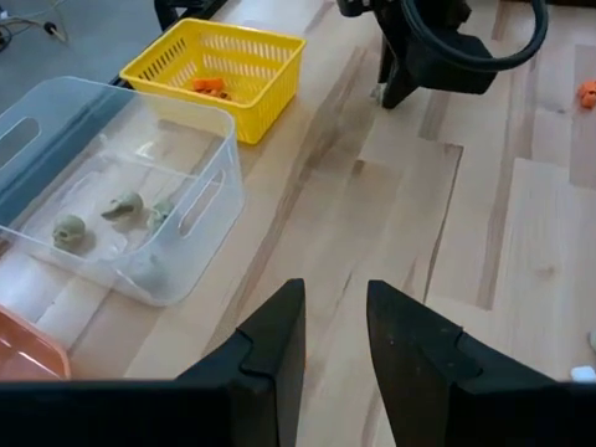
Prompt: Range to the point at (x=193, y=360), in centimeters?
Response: Approximately 27.2 centimeters.

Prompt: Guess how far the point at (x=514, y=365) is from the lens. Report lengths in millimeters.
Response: About 63 millimeters from the camera.

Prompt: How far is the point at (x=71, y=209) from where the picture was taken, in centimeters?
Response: Looks like 36.3 centimeters.

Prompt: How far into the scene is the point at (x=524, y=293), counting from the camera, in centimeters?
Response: Roughly 27.7 centimeters from the viewpoint.

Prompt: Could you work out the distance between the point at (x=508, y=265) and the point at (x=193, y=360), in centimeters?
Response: About 23.4 centimeters, straight-line.

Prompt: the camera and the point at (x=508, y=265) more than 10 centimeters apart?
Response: yes

